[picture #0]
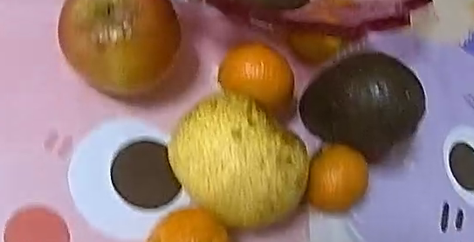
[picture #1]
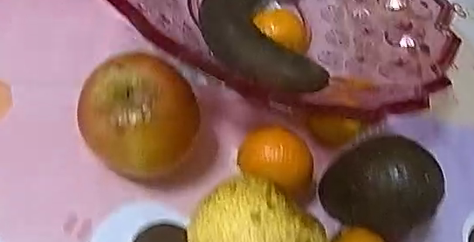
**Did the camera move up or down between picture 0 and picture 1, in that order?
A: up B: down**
A

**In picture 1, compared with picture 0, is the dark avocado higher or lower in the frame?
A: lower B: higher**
A

